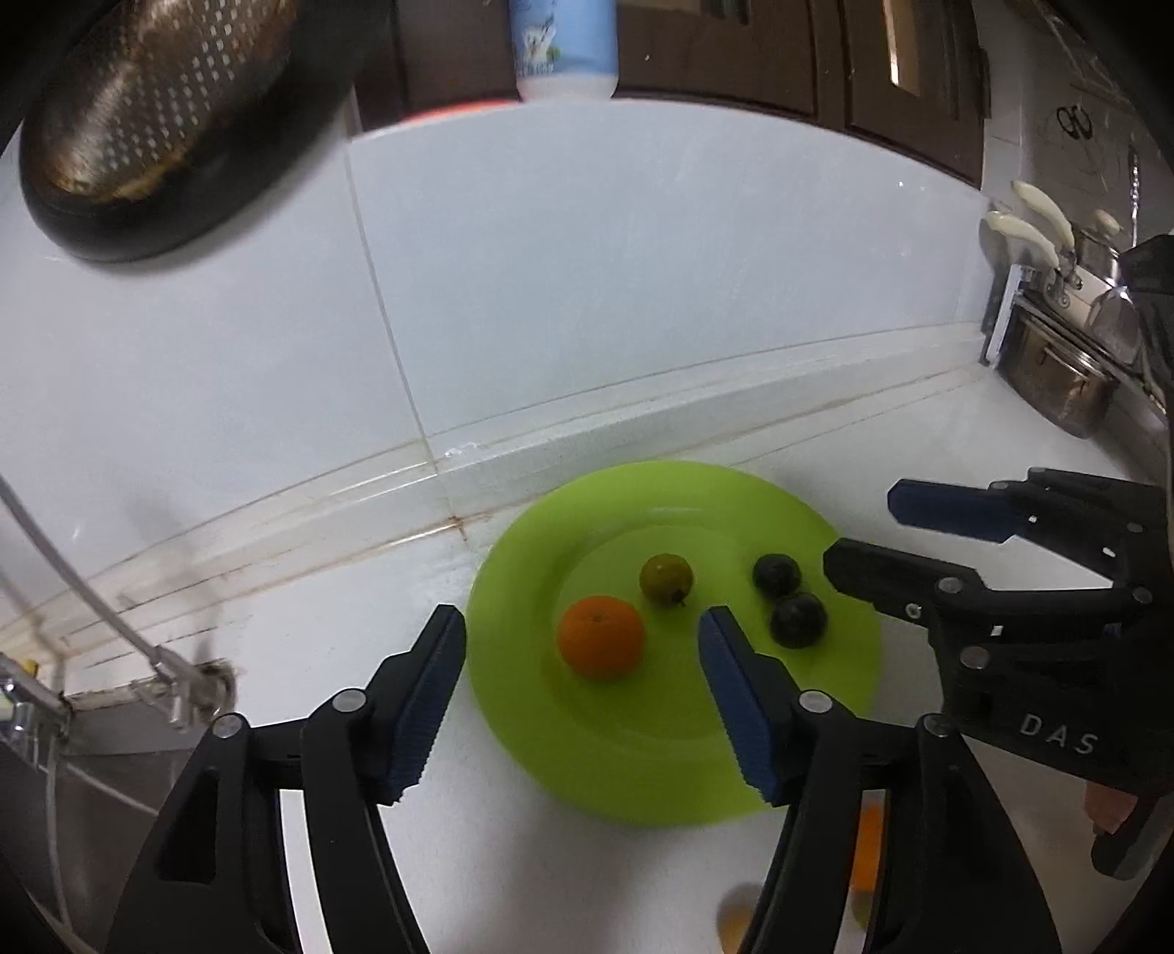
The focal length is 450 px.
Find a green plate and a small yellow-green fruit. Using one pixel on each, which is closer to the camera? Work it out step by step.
Green plate: at (844, 661), depth ≈ 18.7 cm
Small yellow-green fruit: at (667, 578), depth ≈ 22.3 cm
Depths: 18.7 < 22.3
Closer to the camera: green plate
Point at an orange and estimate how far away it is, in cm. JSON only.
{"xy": [601, 635], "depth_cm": 19.2}
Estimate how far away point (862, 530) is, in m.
0.263
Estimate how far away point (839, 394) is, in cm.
35.9
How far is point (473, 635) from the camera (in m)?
0.213
